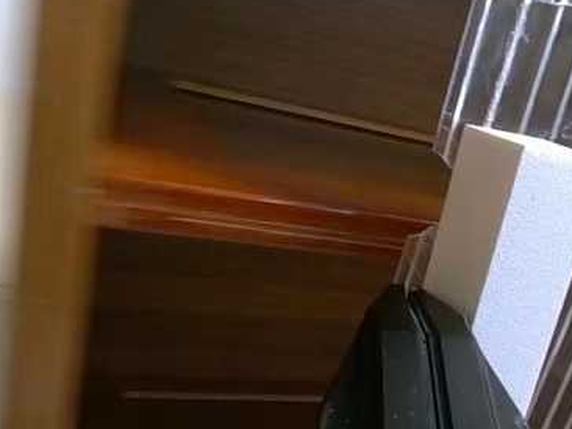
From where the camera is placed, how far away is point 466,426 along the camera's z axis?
0.220 feet

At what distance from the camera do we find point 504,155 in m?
0.089

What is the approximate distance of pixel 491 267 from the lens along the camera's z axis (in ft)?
0.295

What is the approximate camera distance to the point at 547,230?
0.090 metres

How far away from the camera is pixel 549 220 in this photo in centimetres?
9.0

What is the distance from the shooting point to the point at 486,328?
0.093m

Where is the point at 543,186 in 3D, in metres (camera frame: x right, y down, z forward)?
(0.038, -0.004, 0.088)

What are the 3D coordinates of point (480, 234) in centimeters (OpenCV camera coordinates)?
(3.0, 0.3, 9.3)

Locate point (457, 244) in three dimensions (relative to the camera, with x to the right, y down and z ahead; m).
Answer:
(0.028, 0.005, 0.098)

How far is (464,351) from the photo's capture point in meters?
0.080

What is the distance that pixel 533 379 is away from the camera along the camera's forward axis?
9.6 cm

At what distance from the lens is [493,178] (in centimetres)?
9.1
